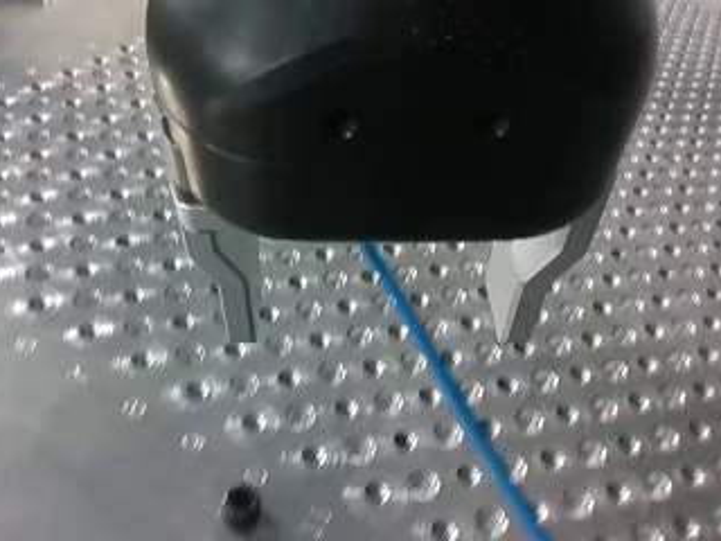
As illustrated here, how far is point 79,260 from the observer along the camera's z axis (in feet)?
0.75

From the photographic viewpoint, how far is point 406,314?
23.9 centimetres

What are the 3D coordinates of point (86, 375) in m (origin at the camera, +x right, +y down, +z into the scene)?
(-0.079, 0.030, 0.195)

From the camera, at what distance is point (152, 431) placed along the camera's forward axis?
185 millimetres

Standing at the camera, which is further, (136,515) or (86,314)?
(86,314)

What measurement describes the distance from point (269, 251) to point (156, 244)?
4.1 cm

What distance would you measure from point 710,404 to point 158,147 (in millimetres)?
233

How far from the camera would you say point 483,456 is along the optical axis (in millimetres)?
201

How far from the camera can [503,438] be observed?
0.21 metres

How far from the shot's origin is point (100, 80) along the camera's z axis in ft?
1.07

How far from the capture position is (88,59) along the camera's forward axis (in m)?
0.34

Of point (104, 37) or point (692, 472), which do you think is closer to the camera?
point (692, 472)

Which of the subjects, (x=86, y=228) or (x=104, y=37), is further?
(x=104, y=37)

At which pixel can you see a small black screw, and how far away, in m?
(239,508), 0.174 m

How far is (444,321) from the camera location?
0.797ft

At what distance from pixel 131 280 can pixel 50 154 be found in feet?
0.27

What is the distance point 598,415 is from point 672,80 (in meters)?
0.32

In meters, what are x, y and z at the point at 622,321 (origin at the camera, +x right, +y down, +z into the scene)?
(0.098, 0.019, 0.262)
